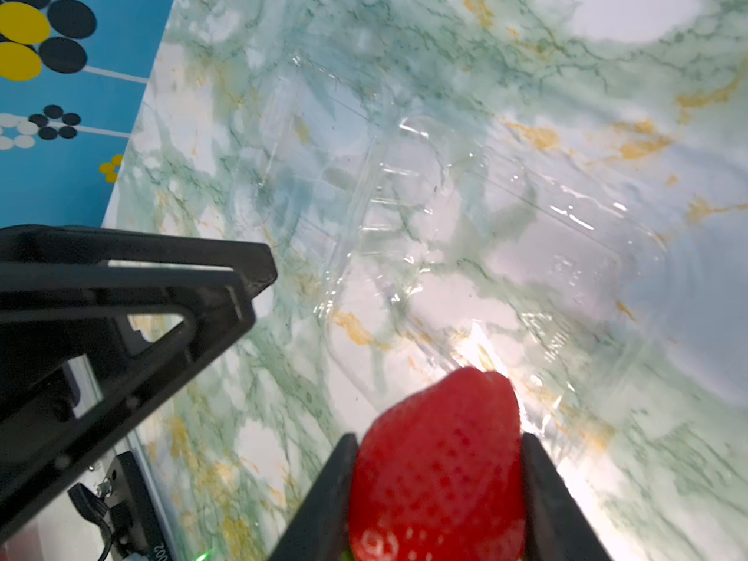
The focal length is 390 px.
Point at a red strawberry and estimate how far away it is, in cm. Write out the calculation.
Location: (436, 505)
Edges: (353, 480), (521, 480)
Apparent size = 521 - 353 = 168 px
Physical size ≈ 3.1 cm
Depth = focal length × physical size / apparent size = 390 × 3.1 / 168 = 7.2 cm
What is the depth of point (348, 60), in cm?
19.0
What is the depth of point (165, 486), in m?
0.30
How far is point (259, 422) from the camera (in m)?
0.23
